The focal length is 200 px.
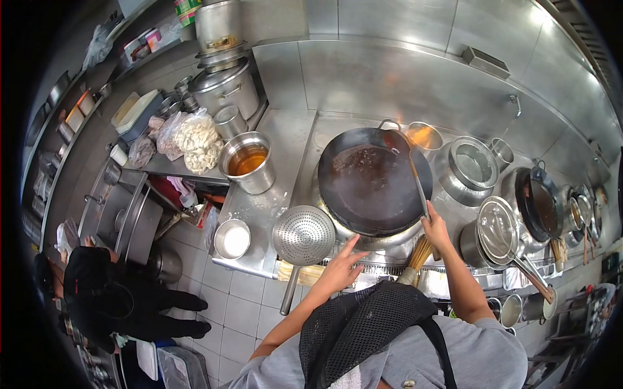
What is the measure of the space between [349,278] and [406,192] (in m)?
0.416

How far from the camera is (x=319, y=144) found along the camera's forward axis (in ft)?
3.458

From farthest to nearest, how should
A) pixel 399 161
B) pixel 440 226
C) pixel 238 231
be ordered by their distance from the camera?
pixel 399 161
pixel 238 231
pixel 440 226

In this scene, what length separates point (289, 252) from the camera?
76.3 cm

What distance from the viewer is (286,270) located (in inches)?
27.58

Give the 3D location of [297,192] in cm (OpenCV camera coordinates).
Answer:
(-15.2, 0.5, 93.2)

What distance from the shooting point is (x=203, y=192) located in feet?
4.840

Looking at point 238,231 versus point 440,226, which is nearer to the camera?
point 440,226

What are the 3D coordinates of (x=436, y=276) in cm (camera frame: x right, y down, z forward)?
(38.3, 30.8, 59.7)

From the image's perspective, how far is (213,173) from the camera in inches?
34.41

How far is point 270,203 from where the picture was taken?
0.843 meters

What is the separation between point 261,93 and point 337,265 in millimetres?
1021

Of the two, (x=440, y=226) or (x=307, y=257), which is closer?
(x=440, y=226)

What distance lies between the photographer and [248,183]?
78.9 cm

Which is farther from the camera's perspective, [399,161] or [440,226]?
[399,161]

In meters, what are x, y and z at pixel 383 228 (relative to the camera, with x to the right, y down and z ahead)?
(0.176, 0.122, 0.632)

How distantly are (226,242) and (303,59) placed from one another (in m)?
0.931

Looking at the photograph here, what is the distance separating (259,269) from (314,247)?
0.241 metres

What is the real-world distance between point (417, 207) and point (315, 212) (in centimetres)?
38.8

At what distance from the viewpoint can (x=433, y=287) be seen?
0.580m

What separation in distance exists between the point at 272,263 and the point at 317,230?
8.83 inches

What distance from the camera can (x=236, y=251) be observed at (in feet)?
2.291

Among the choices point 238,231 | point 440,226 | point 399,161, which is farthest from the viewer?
point 399,161
